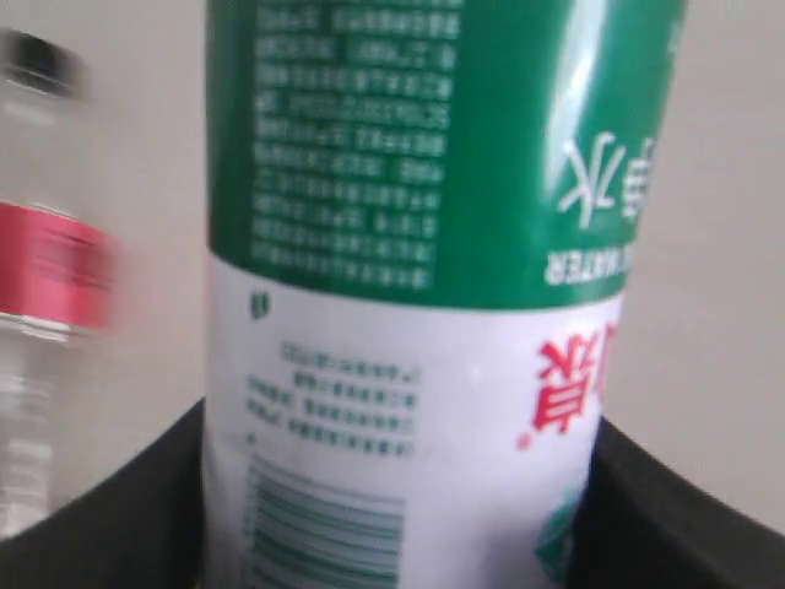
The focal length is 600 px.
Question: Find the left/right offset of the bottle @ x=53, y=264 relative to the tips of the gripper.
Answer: 5.7in left.

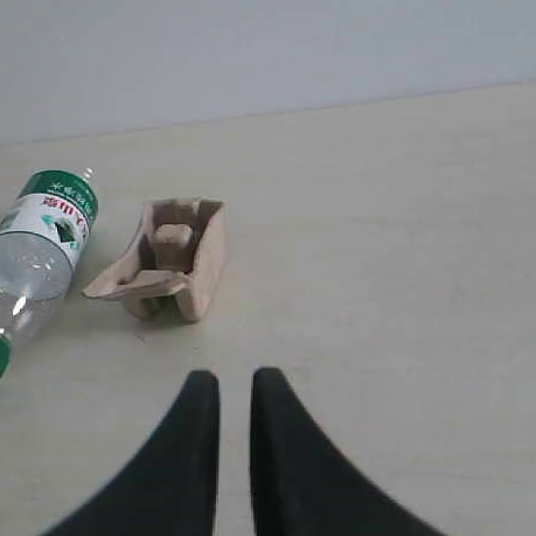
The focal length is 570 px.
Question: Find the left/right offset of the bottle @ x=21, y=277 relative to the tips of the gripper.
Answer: 5.5in left.

